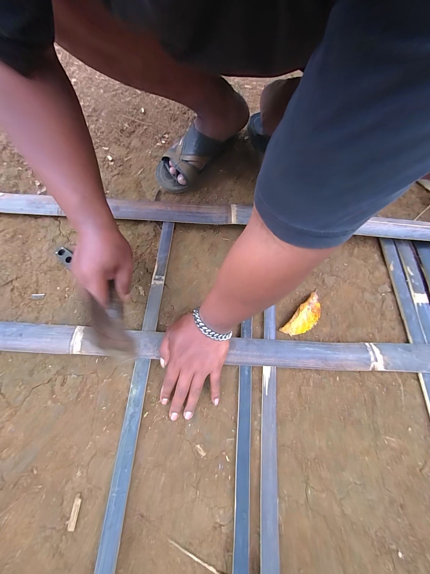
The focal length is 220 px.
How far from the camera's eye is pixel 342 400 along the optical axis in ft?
1.28

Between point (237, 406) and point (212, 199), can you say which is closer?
point (237, 406)

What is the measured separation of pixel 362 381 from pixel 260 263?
1.201ft

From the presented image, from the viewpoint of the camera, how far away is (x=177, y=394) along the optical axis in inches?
14.16

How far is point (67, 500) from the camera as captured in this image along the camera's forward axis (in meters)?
0.33

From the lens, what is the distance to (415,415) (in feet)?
1.25

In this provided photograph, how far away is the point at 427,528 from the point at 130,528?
0.44m

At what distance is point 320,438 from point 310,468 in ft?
0.15

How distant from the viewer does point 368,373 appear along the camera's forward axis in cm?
40.9

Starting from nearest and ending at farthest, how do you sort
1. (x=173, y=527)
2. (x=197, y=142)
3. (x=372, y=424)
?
(x=173, y=527), (x=372, y=424), (x=197, y=142)

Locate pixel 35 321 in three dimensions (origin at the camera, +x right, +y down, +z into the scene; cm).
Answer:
(-34.2, 6.5, 41.9)

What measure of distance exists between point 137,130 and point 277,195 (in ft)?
2.06

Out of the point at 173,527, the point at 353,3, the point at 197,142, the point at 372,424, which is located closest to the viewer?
the point at 353,3

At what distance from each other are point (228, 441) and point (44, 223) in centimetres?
57.7

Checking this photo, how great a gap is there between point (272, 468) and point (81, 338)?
1.252 ft

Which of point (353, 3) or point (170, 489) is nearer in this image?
point (353, 3)

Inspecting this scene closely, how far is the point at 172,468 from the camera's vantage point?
343 mm

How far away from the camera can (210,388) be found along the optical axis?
1.279 ft

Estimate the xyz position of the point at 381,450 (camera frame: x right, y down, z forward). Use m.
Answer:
(0.276, 0.272, 0.365)

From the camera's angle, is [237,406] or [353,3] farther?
[237,406]

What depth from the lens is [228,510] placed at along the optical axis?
12.95 inches

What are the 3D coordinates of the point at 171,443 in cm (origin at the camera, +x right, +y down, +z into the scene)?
(-7.1, 25.3, 35.6)

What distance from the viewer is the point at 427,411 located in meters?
0.38
